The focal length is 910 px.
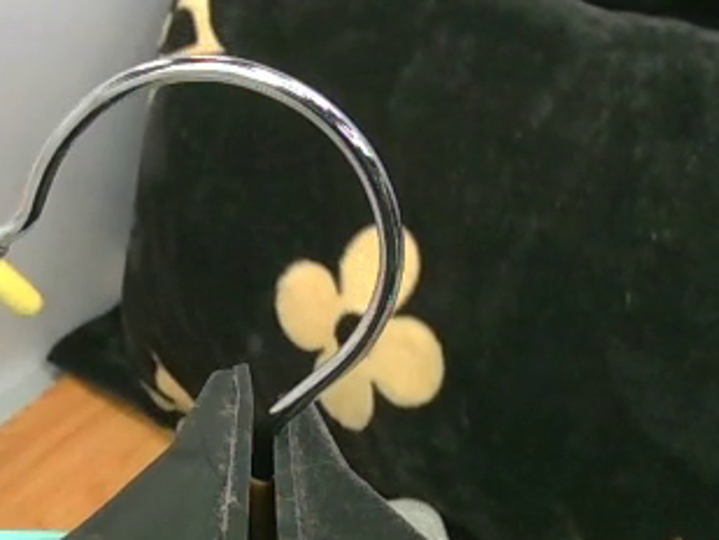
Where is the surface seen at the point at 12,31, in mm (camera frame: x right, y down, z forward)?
(-233, -160, 593)

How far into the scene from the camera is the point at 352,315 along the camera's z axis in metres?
0.48

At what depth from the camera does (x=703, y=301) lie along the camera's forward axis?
1.307 ft

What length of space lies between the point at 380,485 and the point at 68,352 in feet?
1.06

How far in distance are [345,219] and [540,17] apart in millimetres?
144

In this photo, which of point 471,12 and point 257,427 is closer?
point 257,427

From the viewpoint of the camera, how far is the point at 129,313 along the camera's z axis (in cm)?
64.2

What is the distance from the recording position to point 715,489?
1.309 feet

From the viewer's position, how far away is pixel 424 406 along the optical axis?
0.47 meters

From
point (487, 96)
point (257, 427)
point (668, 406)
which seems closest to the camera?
point (257, 427)

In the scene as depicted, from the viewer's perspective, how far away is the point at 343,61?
0.50 meters

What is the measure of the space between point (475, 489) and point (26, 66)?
1.345 ft

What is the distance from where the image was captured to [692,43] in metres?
0.46

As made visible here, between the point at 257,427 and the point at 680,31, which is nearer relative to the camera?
the point at 257,427

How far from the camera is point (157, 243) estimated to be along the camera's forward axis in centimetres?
58.2

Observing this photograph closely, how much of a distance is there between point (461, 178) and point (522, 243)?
45 millimetres

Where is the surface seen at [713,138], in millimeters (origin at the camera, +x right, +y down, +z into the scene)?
(155, -58, 418)

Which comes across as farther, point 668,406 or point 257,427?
point 668,406

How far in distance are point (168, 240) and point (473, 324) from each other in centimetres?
21.8

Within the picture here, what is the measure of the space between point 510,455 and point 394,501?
0.11 meters

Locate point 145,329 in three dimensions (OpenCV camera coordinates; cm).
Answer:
(-15.0, 4.2, 62.4)

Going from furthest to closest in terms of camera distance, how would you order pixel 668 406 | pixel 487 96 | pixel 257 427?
pixel 487 96 > pixel 668 406 > pixel 257 427

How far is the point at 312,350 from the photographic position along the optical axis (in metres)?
0.50
